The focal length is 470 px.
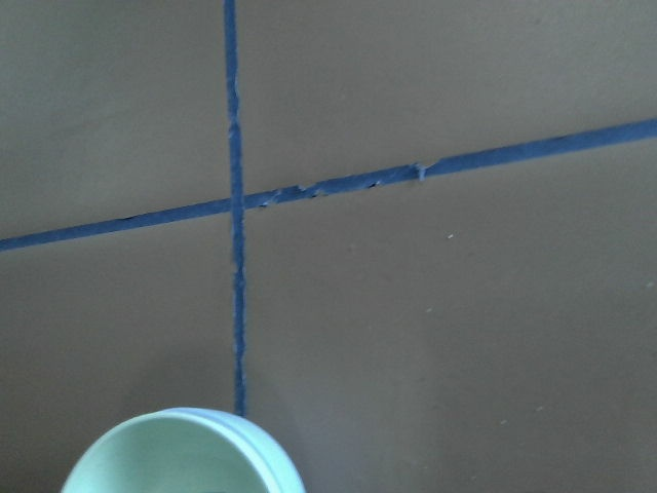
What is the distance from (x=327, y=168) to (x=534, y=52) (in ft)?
0.46

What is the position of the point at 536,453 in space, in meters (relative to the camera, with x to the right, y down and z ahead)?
(0.109, 0.110, 0.251)

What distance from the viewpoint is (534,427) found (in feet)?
0.83

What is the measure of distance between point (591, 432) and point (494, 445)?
4.9 cm

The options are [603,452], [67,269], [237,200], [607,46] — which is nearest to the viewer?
[603,452]

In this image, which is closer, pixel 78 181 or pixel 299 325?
pixel 299 325

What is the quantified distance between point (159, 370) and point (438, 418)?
7.71 inches

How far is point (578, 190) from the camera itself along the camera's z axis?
26.0 centimetres

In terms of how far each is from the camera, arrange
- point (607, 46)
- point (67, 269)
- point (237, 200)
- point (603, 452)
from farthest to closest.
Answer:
point (67, 269) → point (237, 200) → point (607, 46) → point (603, 452)

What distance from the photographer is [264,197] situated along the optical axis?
32.8 centimetres

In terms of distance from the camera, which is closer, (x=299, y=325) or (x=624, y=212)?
(x=624, y=212)

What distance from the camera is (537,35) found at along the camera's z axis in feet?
0.92

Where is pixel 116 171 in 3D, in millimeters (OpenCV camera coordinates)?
(-170, -59, 378)

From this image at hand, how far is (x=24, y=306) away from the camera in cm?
39.3

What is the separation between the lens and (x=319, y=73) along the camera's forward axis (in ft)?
1.07

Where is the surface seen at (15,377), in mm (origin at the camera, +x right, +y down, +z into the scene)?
(-256, 108, 386)

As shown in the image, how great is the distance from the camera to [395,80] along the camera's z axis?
30.7 centimetres

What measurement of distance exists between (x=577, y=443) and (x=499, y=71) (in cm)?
21.2

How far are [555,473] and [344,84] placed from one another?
26.1 centimetres

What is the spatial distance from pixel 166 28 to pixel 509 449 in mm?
385

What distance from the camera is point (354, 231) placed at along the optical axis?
0.30 meters

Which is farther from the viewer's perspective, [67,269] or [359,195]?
[67,269]

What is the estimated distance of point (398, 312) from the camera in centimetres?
28.6
